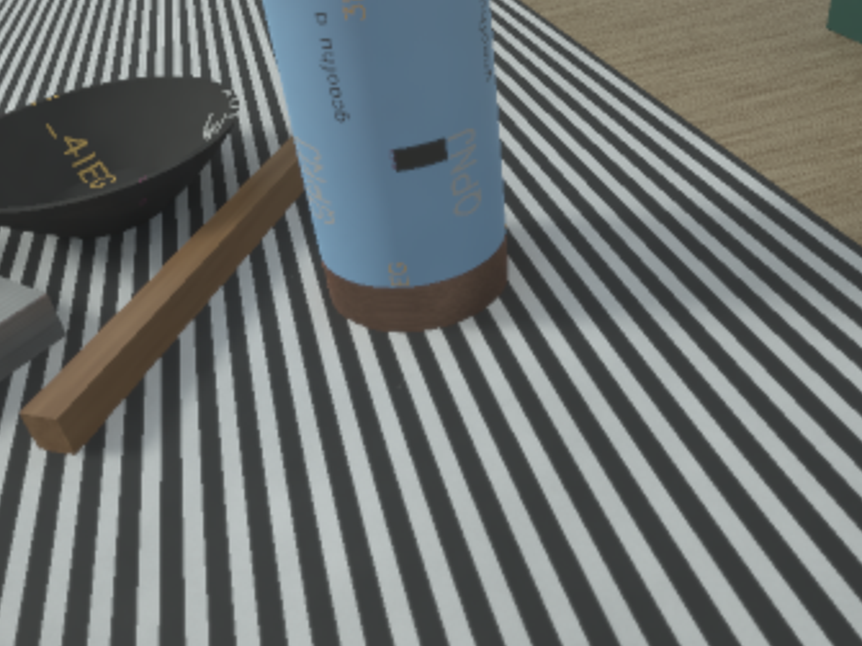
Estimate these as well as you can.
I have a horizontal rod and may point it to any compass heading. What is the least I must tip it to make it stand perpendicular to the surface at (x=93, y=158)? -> About 52 deg.
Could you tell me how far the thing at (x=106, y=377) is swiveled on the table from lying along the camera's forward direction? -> About 23 deg.
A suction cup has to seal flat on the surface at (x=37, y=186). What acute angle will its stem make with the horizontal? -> About 53 deg.
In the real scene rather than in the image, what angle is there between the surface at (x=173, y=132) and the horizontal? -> About 39 deg.
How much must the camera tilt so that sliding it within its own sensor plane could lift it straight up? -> About 36 deg.
